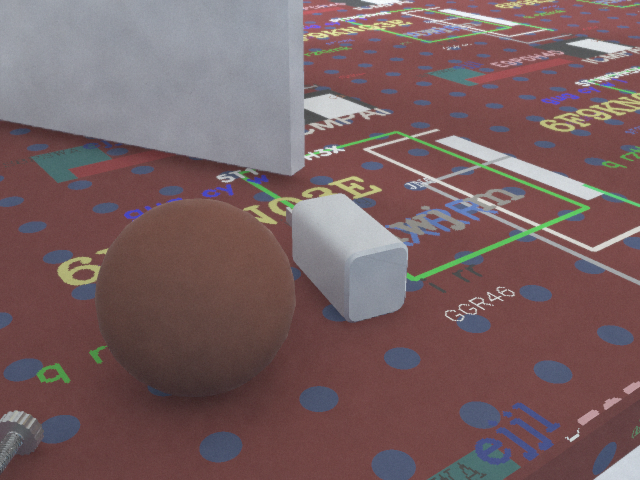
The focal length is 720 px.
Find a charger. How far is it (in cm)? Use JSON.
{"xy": [349, 256], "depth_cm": 23.3}
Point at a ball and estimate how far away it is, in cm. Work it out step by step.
Location: (195, 297)
Edges: (95, 298), (294, 298)
Apparent size = 294 - 95 = 199 px
Real size: about 5.4 cm
Depth = focal length * real size / apparent size = 720 * 5.4 / 199 = 19.5 cm
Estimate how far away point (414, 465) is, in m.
0.188
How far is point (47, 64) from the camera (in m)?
0.388
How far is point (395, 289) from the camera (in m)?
0.246
